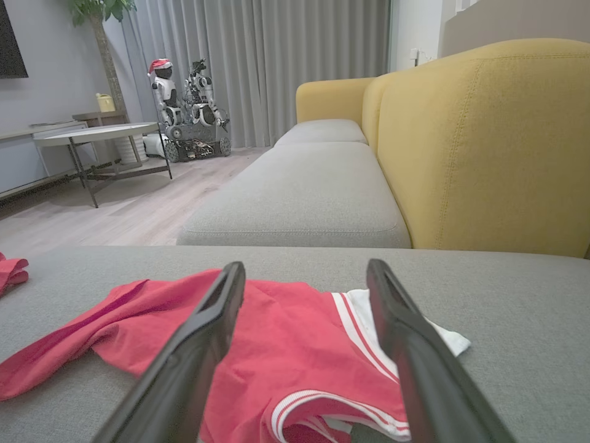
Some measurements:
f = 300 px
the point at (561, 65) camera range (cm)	45.7
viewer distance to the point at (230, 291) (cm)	9.5
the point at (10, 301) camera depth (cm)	42.3
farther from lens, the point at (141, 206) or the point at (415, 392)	point at (141, 206)
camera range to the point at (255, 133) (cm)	393.3
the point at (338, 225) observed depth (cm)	68.1
